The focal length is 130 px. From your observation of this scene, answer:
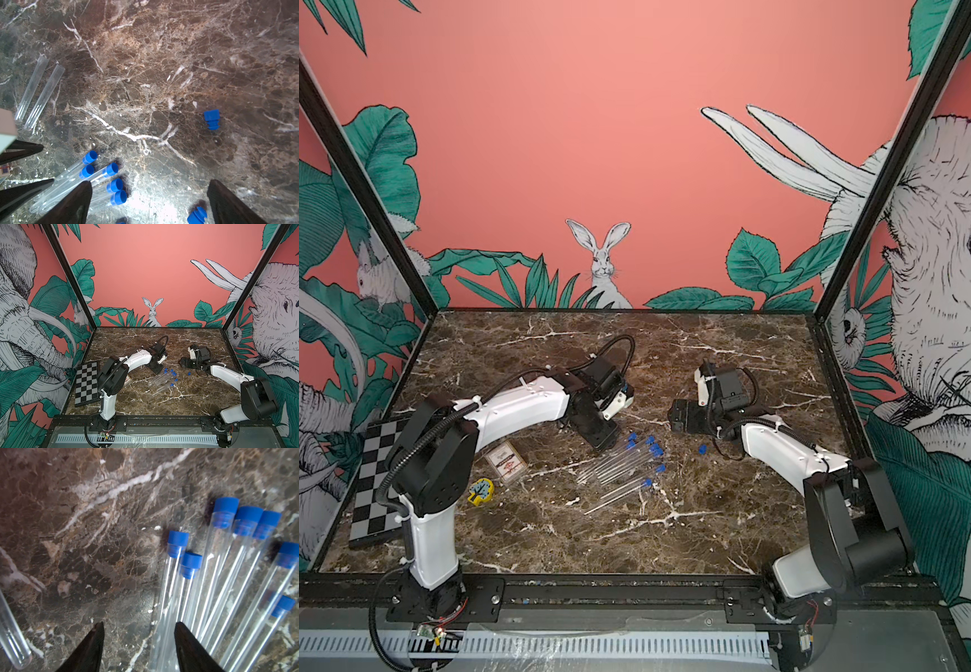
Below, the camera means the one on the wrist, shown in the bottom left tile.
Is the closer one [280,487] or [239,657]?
[280,487]

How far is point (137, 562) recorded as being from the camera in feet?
0.375

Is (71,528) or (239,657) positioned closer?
(71,528)

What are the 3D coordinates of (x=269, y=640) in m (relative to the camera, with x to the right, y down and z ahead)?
(0.131, 0.083, 0.154)

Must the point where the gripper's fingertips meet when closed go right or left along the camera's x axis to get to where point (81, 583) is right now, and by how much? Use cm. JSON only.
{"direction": "left", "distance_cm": 5.4}

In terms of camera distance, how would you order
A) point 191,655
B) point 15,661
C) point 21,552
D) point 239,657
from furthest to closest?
point 239,657 → point 15,661 → point 21,552 → point 191,655

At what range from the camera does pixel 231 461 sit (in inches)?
4.19

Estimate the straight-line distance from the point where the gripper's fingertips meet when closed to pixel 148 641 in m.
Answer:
0.051

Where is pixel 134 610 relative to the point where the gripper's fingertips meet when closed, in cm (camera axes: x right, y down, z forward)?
(-0.6, -0.2, 2.9)

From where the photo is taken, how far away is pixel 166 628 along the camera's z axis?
0.440 feet

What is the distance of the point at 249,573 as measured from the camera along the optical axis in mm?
131

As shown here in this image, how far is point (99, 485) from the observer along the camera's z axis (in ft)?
0.315

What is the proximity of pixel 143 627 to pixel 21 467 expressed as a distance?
166mm

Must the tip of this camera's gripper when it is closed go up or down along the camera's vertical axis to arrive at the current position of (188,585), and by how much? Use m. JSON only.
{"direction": "up", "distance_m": 0.025}

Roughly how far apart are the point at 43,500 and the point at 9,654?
0.494ft

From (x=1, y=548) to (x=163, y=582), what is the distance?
0.145 metres

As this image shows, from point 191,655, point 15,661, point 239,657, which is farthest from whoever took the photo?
point 239,657

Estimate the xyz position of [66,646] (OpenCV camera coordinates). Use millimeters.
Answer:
(-87, 85, 124)

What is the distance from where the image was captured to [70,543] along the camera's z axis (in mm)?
102

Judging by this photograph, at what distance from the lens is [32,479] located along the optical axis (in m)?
0.088

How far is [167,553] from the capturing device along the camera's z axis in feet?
0.361

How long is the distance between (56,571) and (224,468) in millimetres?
165

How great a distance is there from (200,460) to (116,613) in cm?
14.6

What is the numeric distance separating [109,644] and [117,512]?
0.125m

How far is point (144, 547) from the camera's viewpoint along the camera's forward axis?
0.112 m

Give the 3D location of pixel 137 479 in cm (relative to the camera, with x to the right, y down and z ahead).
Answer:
(-1.0, -6.1, 9.9)

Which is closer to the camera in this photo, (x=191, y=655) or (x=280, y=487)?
(x=191, y=655)
